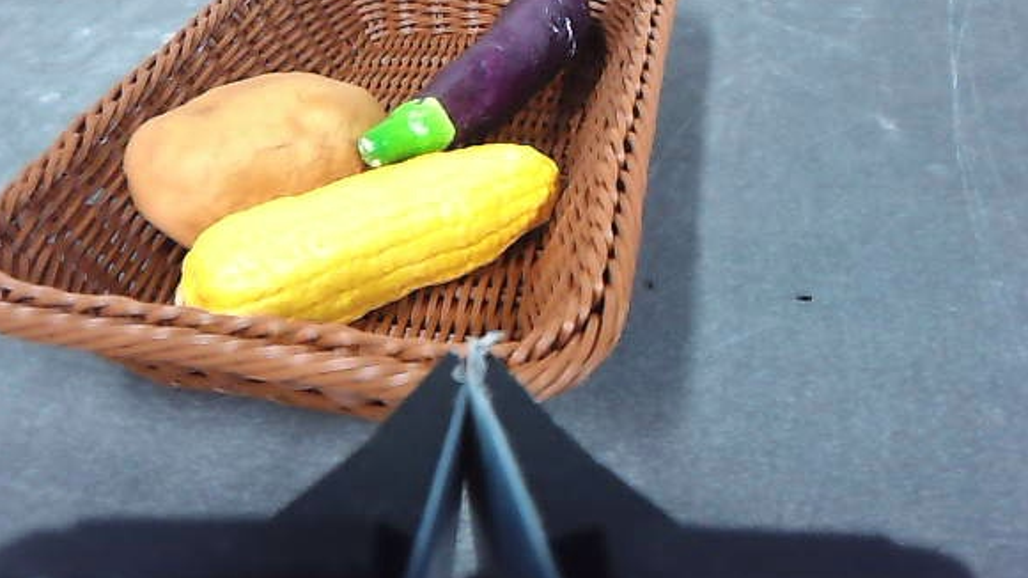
The potato near (254, 140) and the eggplant near (525, 48): distance?
1. 1.3 centimeters
2. 2.6 centimeters
3. 5.5 centimeters
4. 11.6 centimeters
4
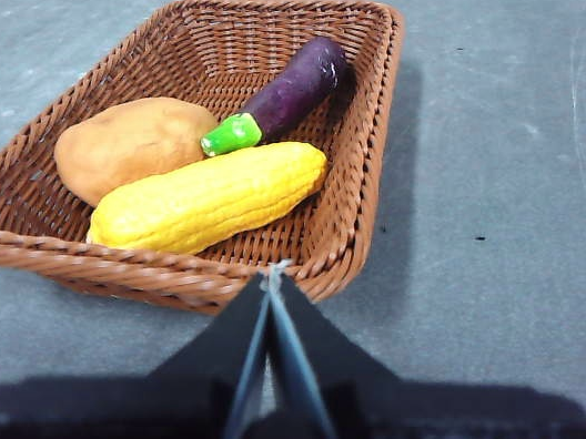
The eggplant near (313, 73) and the yellow-orange oblong vegetable near (182, 210): distance?
1. 14.0 centimeters
2. 7.9 centimeters
3. 4.4 centimeters
1
